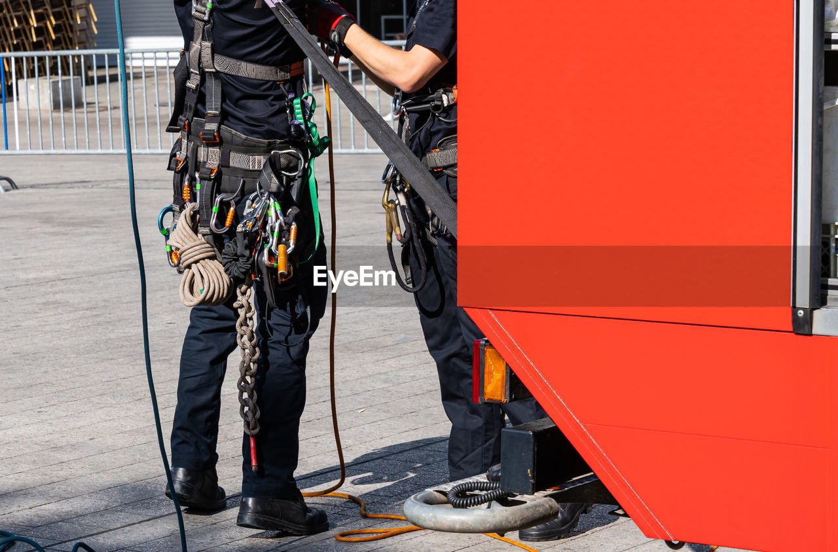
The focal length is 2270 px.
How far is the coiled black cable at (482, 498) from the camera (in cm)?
570.7
